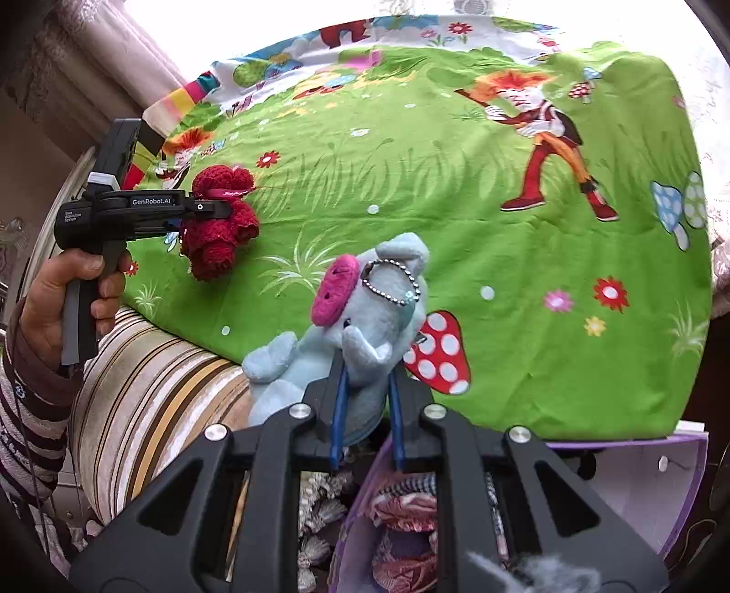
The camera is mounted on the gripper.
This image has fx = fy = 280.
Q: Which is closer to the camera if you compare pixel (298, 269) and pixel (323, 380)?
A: Between pixel (298, 269) and pixel (323, 380), the lens is nearest to pixel (323, 380).
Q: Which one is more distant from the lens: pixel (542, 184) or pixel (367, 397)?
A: Of pixel (542, 184) and pixel (367, 397), the one sitting further away is pixel (542, 184).
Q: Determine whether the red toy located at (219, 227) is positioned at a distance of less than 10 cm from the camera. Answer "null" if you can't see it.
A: No.
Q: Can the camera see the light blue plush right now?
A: Yes.
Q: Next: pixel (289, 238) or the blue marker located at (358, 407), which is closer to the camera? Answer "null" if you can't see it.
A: null
